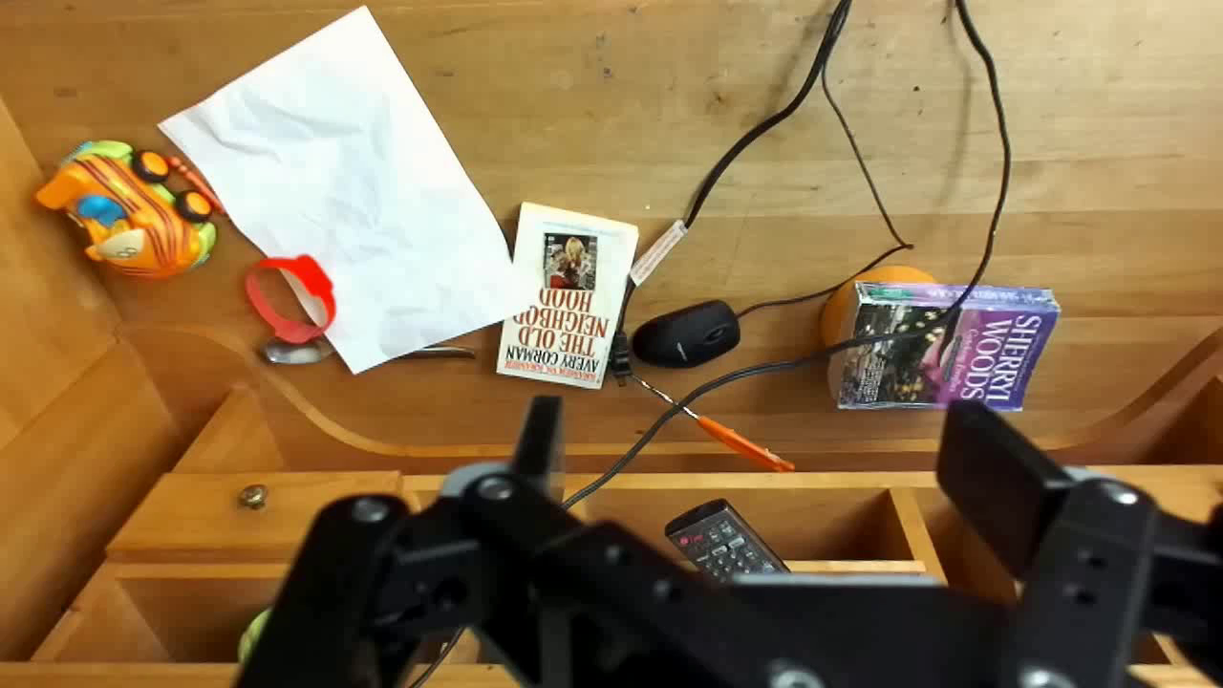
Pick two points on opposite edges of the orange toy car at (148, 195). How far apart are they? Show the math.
Real size ≈ 10.8 cm
Opposite edges: (92, 258), (179, 161)
Size in pixels = √((179 - 92)² + (258 - 161)²) = 130 px
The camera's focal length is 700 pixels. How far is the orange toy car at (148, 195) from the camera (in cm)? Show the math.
Distance from the camera = focal length × real size / size in pixels = 700 × 10.8 / 130 = 58.2 cm
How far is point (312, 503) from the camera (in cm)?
56.9
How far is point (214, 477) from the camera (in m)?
0.60
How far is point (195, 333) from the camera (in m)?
0.70
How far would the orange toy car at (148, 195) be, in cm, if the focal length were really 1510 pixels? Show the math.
Distance from the camera = focal length × real size / size in pixels = 1510 × 10.8 / 130 = 125.4 cm
